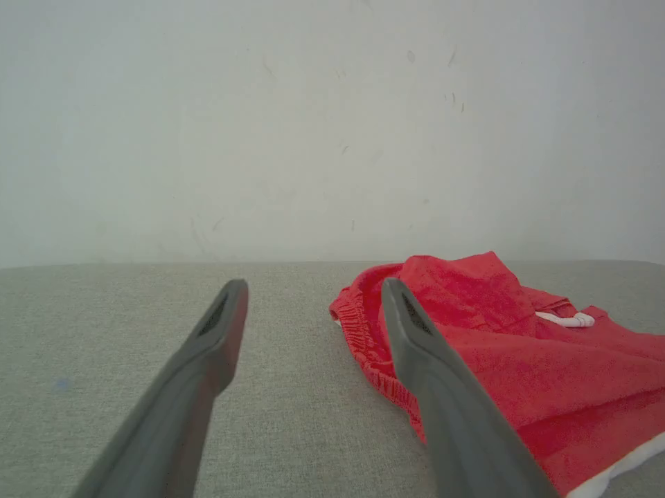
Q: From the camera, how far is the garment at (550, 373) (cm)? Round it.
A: 25
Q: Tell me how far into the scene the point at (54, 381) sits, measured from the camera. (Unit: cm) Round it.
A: 23
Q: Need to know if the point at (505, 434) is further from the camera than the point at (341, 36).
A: no
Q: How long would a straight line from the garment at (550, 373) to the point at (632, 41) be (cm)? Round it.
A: 59
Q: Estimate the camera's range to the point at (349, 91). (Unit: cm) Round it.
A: 50
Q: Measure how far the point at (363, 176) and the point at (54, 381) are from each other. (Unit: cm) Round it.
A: 46
